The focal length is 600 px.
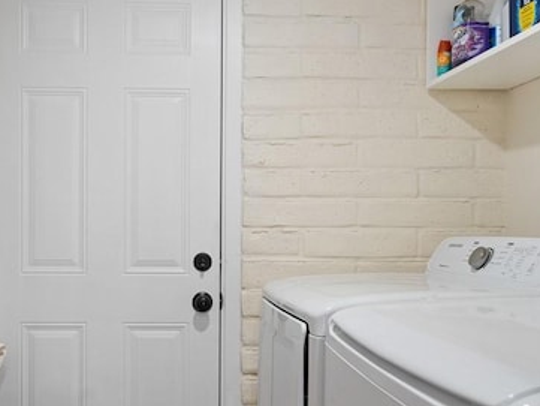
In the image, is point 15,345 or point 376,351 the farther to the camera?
point 15,345

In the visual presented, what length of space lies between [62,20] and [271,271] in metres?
1.16

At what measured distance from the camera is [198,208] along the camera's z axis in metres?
2.11

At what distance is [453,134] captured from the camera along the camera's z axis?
2.28 m

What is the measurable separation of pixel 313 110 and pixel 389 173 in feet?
1.17

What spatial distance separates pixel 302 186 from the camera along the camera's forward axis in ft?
7.16

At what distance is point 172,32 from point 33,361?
127cm

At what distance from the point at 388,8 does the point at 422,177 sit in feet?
2.03

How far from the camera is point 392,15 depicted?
7.40 ft

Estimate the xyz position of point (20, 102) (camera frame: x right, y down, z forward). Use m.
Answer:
(-0.88, -0.36, 2.03)

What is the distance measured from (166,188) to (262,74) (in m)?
0.53

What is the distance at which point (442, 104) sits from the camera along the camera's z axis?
7.48 feet

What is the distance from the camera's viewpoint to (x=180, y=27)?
2.14m

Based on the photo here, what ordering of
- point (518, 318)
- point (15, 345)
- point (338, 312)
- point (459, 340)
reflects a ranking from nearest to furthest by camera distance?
point (459, 340)
point (518, 318)
point (338, 312)
point (15, 345)

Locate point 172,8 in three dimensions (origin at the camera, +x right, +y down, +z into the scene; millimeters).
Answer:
(-348, -691, 2130)

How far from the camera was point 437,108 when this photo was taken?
228 centimetres

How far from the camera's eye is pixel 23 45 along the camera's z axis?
2045mm

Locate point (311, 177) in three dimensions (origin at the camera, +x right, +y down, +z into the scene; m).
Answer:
(0.15, -0.09, 2.19)

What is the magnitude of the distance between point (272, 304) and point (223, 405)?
0.52 metres

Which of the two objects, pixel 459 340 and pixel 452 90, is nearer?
pixel 459 340

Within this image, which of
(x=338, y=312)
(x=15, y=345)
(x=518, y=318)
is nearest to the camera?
(x=518, y=318)

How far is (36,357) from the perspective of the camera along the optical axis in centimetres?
201
